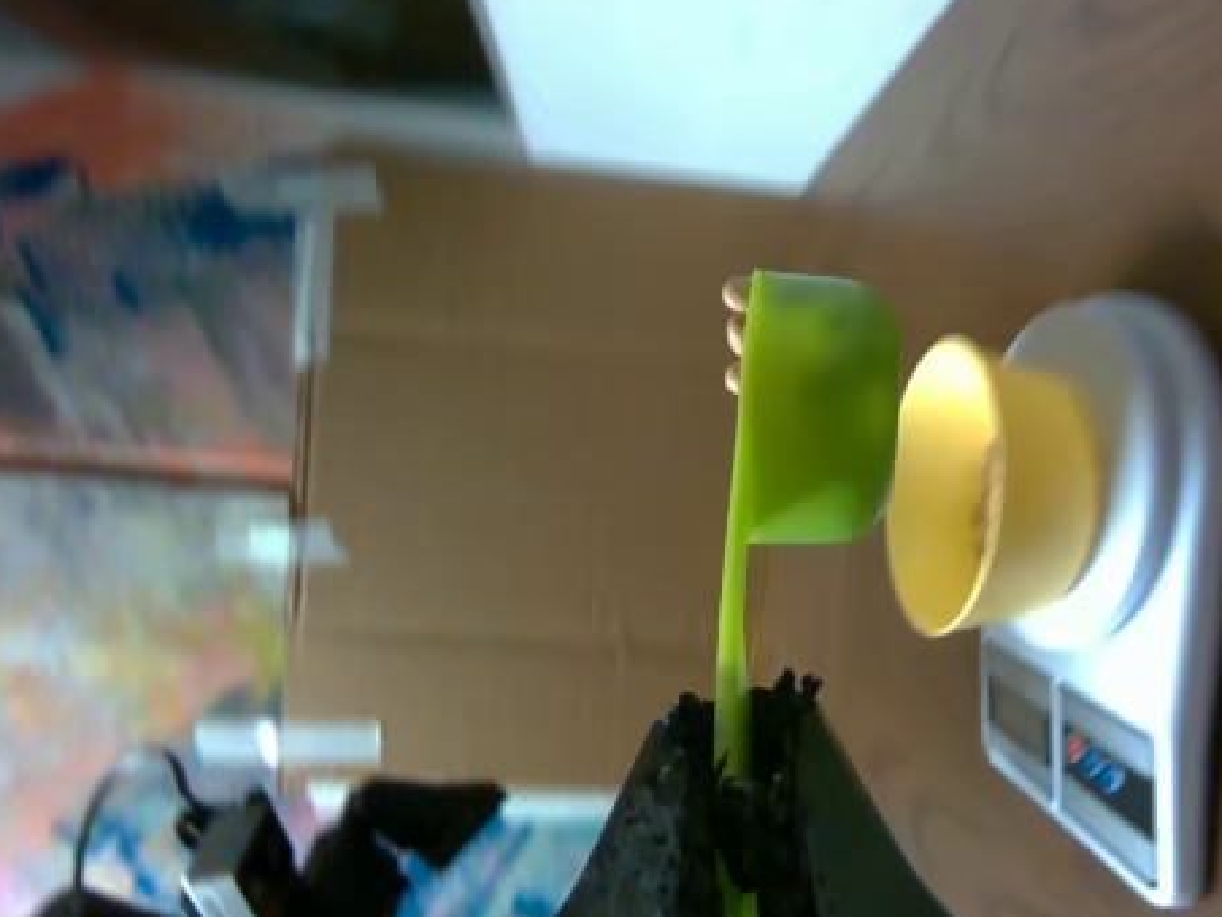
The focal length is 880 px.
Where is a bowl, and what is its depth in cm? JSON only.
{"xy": [996, 496], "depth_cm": 30.3}
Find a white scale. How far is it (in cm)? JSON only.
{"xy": [1104, 664], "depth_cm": 33.6}
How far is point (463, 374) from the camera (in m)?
1.10
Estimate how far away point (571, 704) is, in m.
1.14
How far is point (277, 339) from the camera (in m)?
1.09
